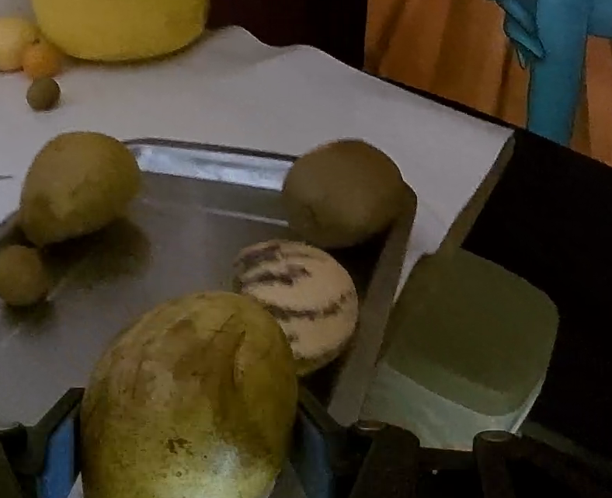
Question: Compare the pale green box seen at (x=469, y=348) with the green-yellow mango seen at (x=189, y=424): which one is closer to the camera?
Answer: green-yellow mango

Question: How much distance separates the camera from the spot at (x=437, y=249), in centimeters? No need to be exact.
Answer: 33

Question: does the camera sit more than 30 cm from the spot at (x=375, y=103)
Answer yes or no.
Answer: Yes

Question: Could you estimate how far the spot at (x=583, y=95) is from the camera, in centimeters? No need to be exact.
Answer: 64

